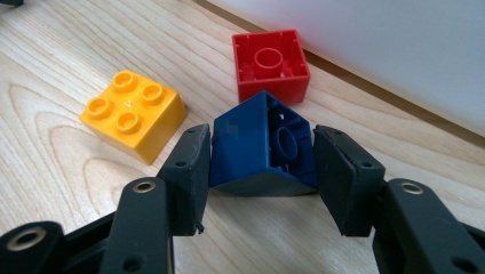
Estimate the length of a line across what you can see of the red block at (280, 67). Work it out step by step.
Physical size ~ 3.1 cm
Opposite edges: (237, 72), (307, 65)
Size in the image = sqrt((307 - 237)**2 + (72 - 65)**2) = 70 px
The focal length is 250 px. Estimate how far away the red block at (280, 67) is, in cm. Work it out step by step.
Depth = focal length * physical size / size in the image = 250 * 3.1 / 70 = 11.1 cm
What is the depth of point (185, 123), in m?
0.123
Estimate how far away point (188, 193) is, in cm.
6.9
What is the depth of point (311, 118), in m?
0.122
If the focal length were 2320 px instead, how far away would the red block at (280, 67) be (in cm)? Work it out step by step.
Depth = focal length * physical size / size in the image = 2320 * 3.1 / 70 = 102.7 cm
